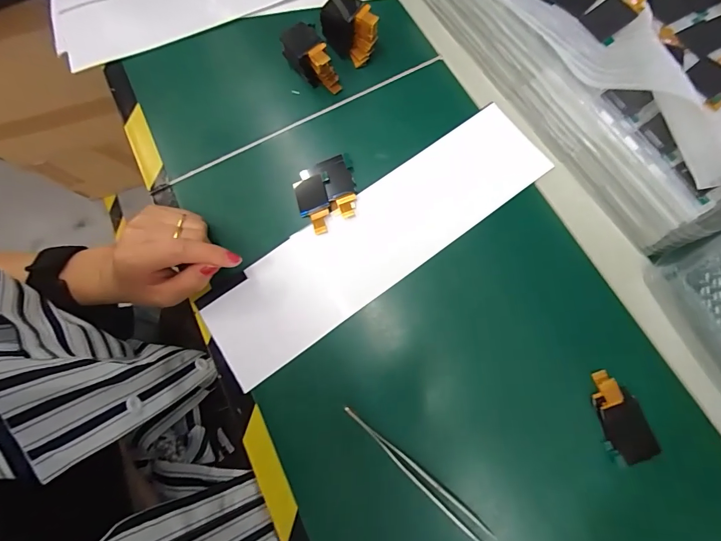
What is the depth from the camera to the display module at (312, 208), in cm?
33.1
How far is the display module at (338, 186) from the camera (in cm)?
33.6
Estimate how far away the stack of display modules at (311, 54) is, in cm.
35.6
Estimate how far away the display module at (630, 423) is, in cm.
27.5
